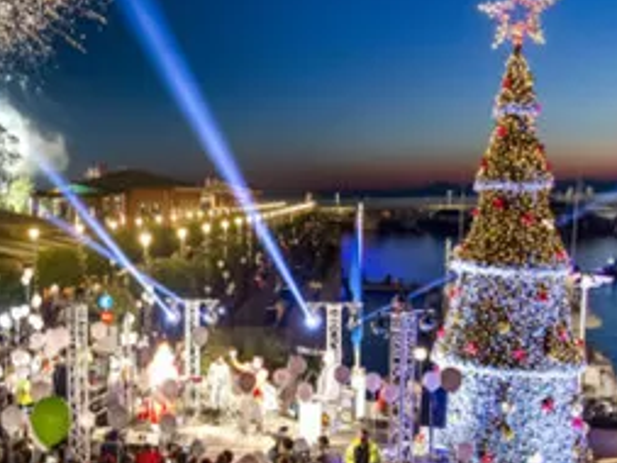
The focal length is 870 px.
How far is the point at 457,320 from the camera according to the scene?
11916mm

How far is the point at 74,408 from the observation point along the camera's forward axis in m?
12.3

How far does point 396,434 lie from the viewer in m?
12.9

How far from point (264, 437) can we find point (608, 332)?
3602 cm

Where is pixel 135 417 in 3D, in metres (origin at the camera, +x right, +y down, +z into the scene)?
(-3.06, 3.32, 15.13)

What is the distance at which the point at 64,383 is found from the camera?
15.5 m

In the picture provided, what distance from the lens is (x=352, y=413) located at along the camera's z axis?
1540cm

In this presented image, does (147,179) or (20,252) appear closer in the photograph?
(20,252)

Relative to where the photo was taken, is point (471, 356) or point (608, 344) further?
point (608, 344)

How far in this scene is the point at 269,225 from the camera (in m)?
66.4

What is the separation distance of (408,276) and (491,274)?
6311cm

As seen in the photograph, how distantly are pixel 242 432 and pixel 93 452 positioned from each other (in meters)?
3.00

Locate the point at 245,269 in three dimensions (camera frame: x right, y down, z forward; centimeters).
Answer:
(-332, 191, 4425)

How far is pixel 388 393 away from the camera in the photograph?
1330 centimetres

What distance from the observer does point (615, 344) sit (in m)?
44.0

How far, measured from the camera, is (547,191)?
11.5 metres

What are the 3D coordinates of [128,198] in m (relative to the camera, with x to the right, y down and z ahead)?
(-11.06, -2.05, 52.71)

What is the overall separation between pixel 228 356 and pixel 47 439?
11279mm

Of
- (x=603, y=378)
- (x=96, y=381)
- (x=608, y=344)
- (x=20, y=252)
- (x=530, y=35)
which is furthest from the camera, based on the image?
(x=608, y=344)

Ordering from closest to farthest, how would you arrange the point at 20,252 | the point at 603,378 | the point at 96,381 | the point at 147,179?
the point at 96,381 → the point at 603,378 → the point at 20,252 → the point at 147,179

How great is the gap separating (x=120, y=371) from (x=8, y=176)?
3707cm

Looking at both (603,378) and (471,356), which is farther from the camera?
(603,378)

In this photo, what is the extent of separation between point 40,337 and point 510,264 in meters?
7.71
